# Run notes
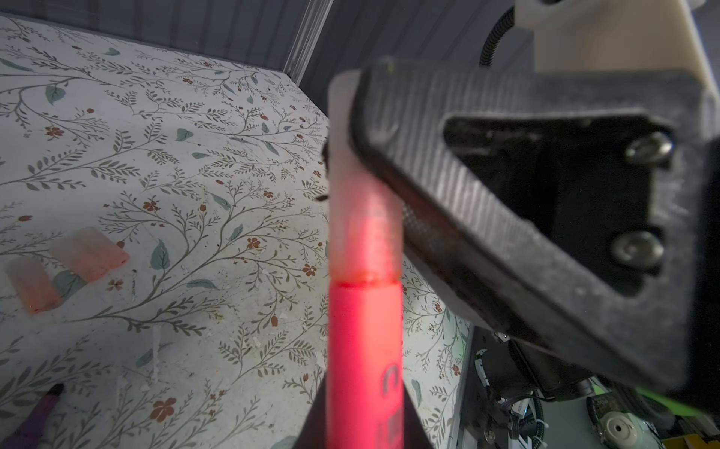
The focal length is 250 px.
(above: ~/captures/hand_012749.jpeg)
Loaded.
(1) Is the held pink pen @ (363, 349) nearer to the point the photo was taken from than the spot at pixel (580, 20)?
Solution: Yes.
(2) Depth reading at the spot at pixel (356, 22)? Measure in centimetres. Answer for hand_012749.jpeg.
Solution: 62.6 cm.
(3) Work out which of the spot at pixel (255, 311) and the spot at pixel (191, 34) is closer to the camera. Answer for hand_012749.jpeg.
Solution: The spot at pixel (255, 311).
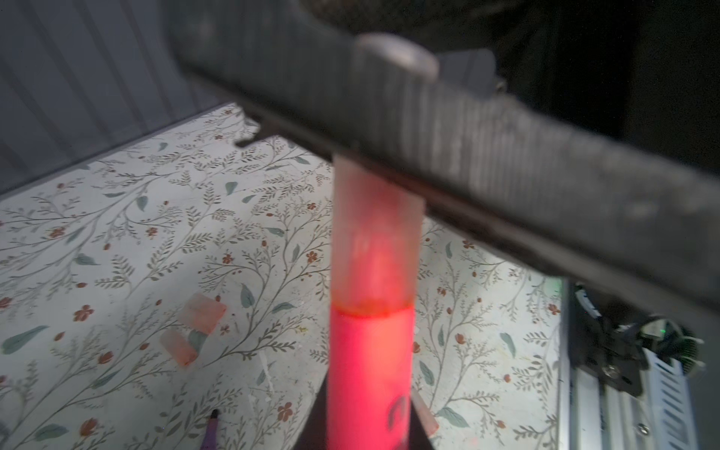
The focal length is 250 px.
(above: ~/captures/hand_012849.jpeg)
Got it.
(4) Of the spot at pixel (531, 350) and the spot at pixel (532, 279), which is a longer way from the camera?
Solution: The spot at pixel (532, 279).
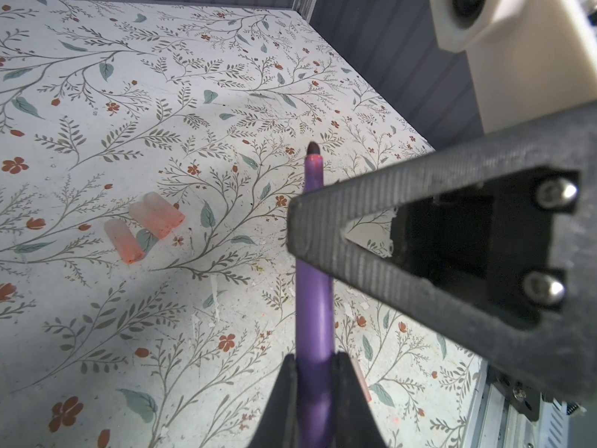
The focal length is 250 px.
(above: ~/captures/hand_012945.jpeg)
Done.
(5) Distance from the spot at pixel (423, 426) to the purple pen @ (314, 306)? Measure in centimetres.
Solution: 25.6 cm.
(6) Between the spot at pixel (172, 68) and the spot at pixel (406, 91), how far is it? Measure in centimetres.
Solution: 50.1 cm.
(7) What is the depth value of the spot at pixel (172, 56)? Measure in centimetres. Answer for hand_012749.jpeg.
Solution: 44.3 cm.
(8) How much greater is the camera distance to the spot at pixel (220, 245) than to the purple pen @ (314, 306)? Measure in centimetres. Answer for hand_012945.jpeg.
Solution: 17.8 cm.
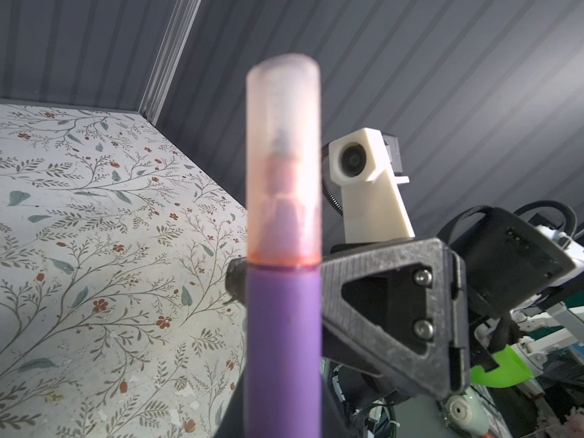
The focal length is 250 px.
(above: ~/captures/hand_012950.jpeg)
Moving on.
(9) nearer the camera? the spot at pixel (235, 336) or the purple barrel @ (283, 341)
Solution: The purple barrel @ (283, 341).
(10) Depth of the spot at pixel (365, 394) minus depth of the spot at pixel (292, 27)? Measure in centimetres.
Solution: -17.9 cm.
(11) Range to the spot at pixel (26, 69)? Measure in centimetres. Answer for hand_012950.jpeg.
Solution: 43.1 cm.
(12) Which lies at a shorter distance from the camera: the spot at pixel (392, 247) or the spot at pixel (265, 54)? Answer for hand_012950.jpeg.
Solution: The spot at pixel (392, 247).
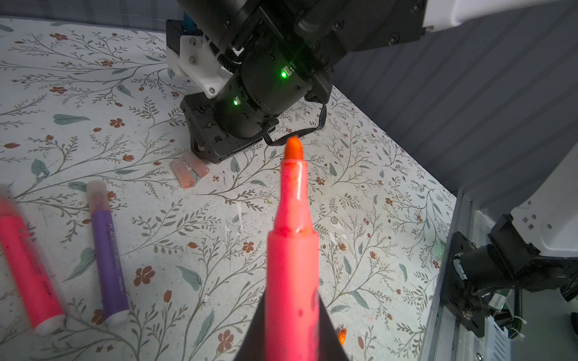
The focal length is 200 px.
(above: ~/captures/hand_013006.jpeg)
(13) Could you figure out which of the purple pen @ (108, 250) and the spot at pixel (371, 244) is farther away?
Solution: The spot at pixel (371, 244).
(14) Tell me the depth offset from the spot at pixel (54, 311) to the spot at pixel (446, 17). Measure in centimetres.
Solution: -2.1 cm.
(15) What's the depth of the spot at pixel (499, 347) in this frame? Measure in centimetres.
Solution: 31.3 cm.
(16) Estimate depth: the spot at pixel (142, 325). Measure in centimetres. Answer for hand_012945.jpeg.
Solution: 21.1 cm.
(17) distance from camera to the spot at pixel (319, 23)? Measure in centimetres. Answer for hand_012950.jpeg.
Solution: 54.9 cm.
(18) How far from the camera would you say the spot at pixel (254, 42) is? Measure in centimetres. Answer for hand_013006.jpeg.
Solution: 15.9 cm.
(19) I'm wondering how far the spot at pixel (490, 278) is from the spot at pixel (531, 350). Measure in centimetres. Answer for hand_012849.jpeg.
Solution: 9.1 cm.
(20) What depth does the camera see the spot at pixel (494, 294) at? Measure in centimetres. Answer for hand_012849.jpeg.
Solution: 33.8 cm.
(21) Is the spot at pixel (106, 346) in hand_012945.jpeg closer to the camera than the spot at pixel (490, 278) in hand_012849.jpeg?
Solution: Yes.
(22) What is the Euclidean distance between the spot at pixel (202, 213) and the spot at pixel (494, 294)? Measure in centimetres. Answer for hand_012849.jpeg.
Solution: 42.1 cm.
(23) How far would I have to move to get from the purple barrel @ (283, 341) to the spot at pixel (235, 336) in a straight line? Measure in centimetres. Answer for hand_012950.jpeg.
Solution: 36.8 cm.
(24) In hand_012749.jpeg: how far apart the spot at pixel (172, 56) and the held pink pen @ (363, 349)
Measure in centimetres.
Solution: 59.7 cm.
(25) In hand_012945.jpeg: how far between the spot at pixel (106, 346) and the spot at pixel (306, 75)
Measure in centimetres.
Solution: 49.4 cm.
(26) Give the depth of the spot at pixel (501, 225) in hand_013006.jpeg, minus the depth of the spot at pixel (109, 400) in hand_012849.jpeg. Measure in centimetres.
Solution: 8.9 cm.
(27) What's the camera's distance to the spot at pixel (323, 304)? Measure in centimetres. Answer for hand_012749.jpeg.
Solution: 30.9 cm.
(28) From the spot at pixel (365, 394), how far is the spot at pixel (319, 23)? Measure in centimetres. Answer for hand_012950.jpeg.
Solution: 67.9 cm.
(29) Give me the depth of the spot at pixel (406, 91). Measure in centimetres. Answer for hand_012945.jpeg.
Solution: 59.0 cm.
